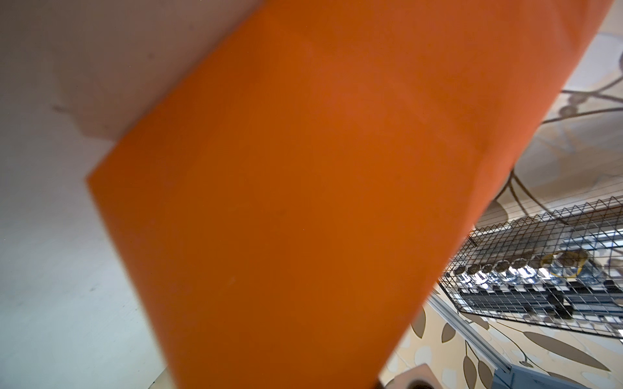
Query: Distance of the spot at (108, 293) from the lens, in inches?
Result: 3.8 in
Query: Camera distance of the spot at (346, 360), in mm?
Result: 64 mm
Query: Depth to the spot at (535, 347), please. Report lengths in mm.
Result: 652 mm
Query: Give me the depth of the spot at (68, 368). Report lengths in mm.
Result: 114 mm
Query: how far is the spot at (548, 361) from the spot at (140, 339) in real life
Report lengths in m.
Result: 1.043 m
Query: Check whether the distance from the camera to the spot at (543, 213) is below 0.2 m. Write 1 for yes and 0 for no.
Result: 0
